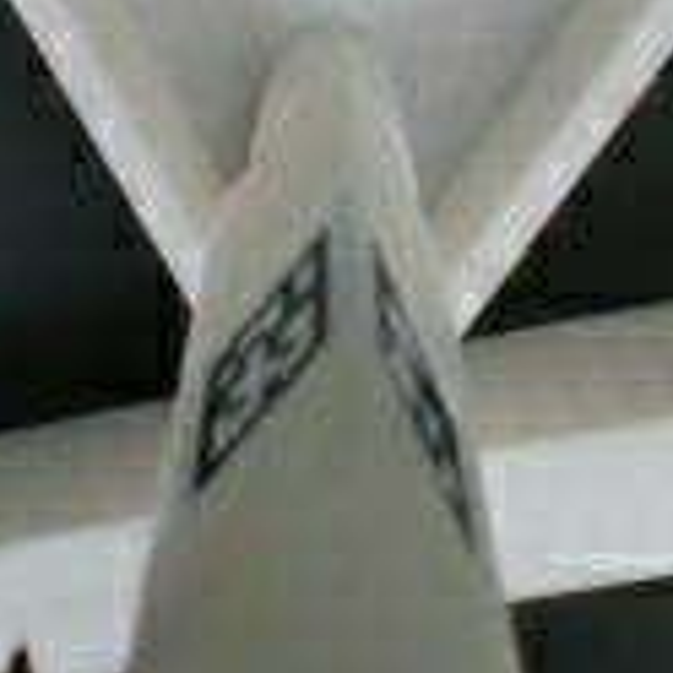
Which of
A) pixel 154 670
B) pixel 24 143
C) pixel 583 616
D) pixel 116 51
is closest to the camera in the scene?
pixel 154 670

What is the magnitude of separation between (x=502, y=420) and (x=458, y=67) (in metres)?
0.044

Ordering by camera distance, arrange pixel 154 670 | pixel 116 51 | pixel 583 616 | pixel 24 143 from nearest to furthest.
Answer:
pixel 154 670, pixel 116 51, pixel 24 143, pixel 583 616

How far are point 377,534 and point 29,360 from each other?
0.147m

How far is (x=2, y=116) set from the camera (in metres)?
0.186

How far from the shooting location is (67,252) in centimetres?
19.4

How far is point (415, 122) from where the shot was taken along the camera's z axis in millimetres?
186

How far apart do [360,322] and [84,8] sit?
10.0 cm

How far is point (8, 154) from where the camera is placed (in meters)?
0.188

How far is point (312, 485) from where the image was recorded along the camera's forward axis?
78mm

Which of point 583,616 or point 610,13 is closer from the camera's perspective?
point 610,13

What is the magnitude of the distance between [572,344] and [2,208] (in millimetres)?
129

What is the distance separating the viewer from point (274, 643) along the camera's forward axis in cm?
6.9

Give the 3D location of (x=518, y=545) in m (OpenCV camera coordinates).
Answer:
(0.038, 0.024, 0.179)

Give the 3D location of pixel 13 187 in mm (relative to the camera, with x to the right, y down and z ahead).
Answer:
(-72, -19, 190)

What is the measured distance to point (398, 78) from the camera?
184 millimetres

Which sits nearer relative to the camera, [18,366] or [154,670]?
[154,670]

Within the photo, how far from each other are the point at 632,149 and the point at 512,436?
4.8 cm

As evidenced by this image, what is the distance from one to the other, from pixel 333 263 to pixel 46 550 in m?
0.114

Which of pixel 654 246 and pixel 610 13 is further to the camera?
pixel 654 246

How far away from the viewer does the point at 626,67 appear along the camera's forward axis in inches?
6.26

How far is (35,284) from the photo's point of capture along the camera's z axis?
19.5 centimetres

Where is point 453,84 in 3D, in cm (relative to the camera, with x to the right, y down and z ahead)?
(2.5, -3.1, 18.4)
